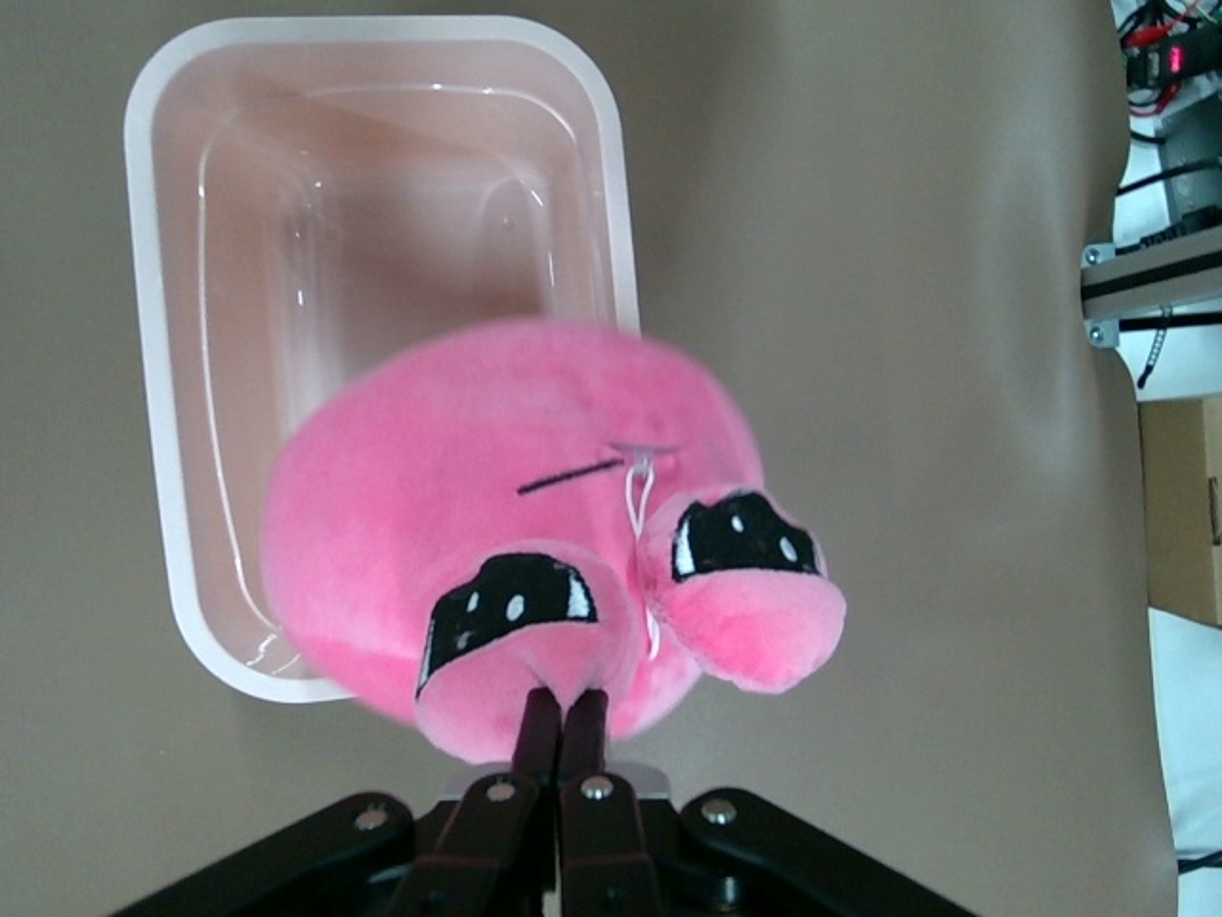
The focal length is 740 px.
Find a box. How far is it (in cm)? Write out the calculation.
Position in the image: (1180, 430)
Edge pixels: (1180, 400), (1180, 614)
Apparent size = 614 − 400 = 214 px
Physical size ≈ 16.2 cm
Depth = focal length × physical size ÷ apparent size = 740 × 16.2 ÷ 214 = 56.0 cm
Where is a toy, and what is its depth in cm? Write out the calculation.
Position in the image: (527, 507)
Edge pixels: (274, 610), (760, 470)
Apparent size = √((760 − 274)² + (610 − 470)²) = 506 px
Physical size ≈ 16.3 cm
Depth = focal length × physical size ÷ apparent size = 740 × 16.3 ÷ 506 = 23.8 cm
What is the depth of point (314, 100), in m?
0.41
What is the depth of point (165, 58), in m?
0.34
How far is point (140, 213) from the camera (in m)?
0.34
